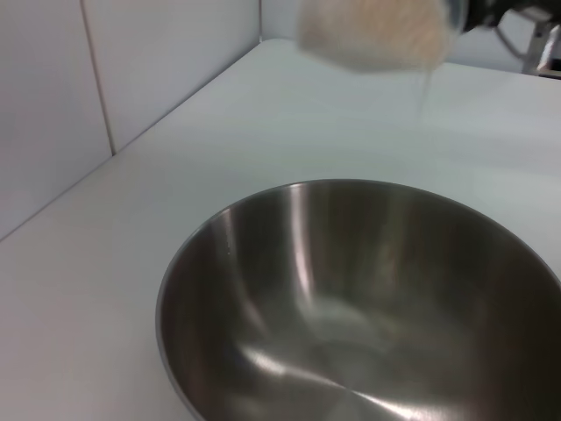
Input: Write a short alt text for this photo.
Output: Empty metal bowl on a white surface
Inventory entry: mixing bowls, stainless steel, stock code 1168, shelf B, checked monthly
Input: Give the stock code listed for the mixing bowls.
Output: 1168
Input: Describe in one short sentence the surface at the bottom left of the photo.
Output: It is a plain, smooth white surface, like a countertop or tabletop.
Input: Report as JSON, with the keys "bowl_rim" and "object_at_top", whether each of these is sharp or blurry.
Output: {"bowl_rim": "sharp", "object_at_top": "blurry"}
Input: Tell me the distance from the viewpoint to the point at column 88, row 97. [cm]
Output: Approximately 52 cm
Input: Measure the straight-line distance from the surface at column 136, row 22 to the point at column 88, row 97. [cm]
Output: Approximately 10 cm
